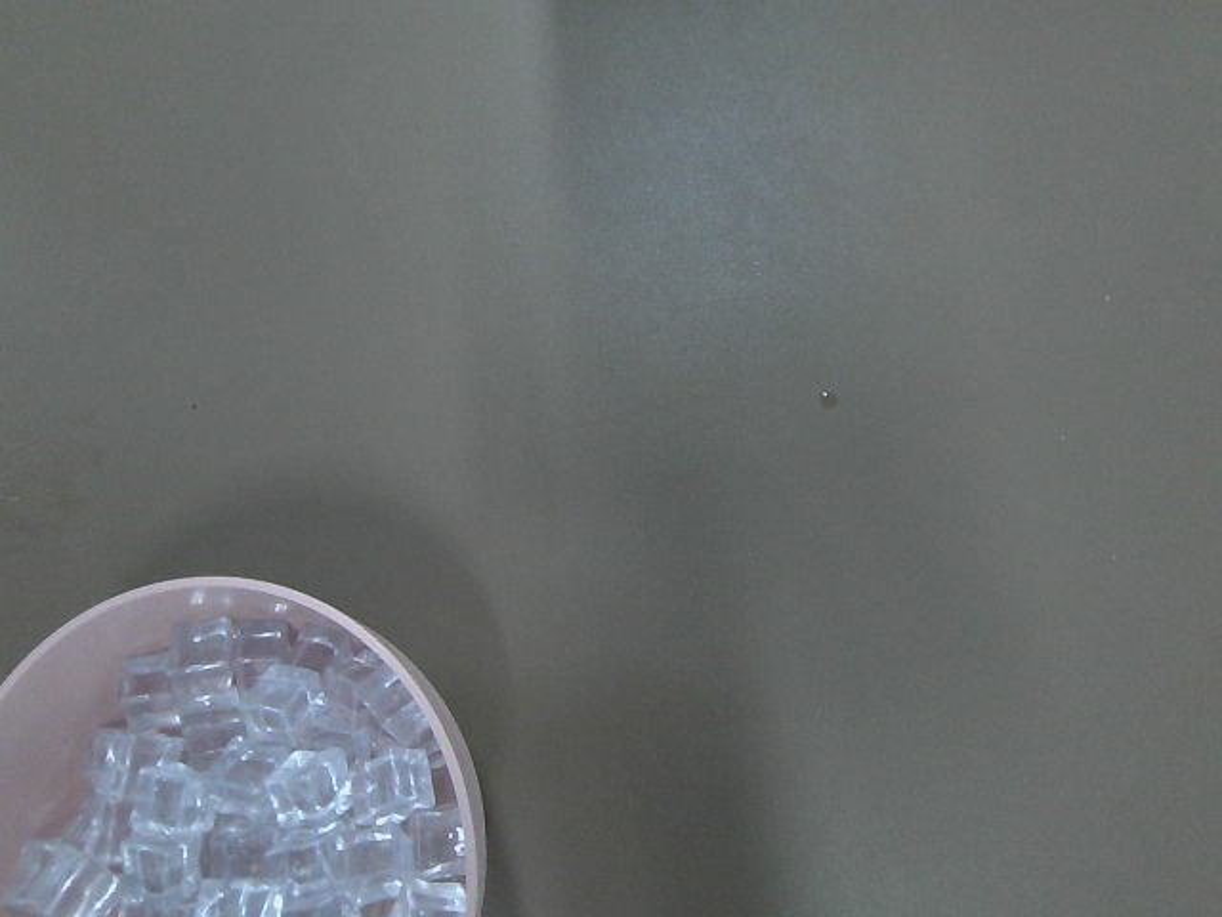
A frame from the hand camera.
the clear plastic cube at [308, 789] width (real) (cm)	3
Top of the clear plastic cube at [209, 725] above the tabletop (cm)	6
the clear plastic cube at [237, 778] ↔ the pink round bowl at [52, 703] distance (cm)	8
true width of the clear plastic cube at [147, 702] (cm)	2
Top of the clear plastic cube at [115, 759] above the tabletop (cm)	6
